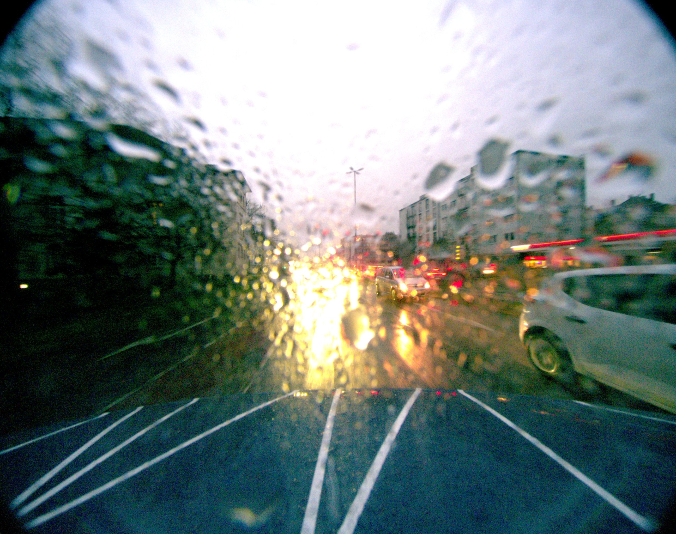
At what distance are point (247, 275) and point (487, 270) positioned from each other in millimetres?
33610

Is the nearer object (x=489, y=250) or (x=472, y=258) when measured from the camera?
(x=472, y=258)

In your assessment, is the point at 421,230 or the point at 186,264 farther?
the point at 421,230

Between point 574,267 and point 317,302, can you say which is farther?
point 574,267

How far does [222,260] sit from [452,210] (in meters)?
43.7

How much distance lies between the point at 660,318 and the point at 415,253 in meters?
62.0

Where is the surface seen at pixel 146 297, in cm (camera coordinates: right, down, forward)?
(-1036, 150, 1276)

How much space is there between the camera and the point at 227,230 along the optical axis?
2724 centimetres

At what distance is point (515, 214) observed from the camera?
35309mm

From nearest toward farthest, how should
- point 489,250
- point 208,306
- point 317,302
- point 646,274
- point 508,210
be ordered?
point 208,306 → point 317,302 → point 646,274 → point 508,210 → point 489,250

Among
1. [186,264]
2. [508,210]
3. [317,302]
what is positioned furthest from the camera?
[508,210]

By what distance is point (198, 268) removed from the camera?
1011 inches

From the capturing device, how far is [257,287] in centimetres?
2287

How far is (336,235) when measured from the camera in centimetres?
2983

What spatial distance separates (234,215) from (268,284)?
28.7ft

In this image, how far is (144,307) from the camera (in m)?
11.0

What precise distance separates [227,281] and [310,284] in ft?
56.4

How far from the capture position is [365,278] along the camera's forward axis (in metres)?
29.3

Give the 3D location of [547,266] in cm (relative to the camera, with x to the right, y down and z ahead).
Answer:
(3138, -49, 3573)

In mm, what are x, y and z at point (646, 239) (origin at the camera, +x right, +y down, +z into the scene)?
(28068, -2782, 21676)

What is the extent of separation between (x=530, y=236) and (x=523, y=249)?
12.8 ft

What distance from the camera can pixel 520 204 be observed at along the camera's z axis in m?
34.6

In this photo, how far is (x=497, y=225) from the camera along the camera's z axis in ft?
126
